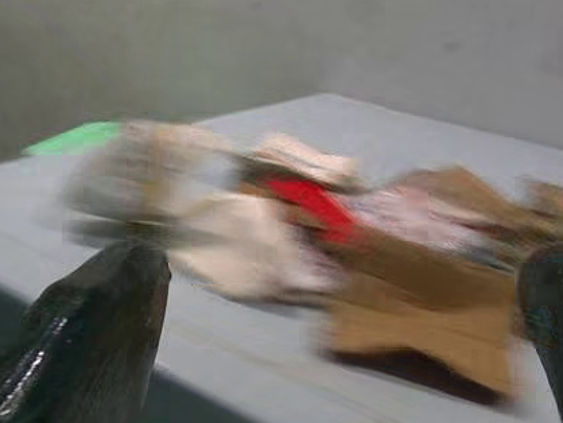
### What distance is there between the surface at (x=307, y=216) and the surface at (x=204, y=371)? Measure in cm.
Around 14.9cm.

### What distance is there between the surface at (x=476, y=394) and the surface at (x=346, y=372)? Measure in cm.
Around 6.3cm.

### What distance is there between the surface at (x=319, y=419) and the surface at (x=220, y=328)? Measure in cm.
Around 7.6cm.

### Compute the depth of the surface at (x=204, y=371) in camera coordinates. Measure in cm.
Around 25.1cm.

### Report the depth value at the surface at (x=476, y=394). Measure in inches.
Around 10.1in.

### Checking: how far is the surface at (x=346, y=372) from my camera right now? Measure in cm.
Around 26.2cm.

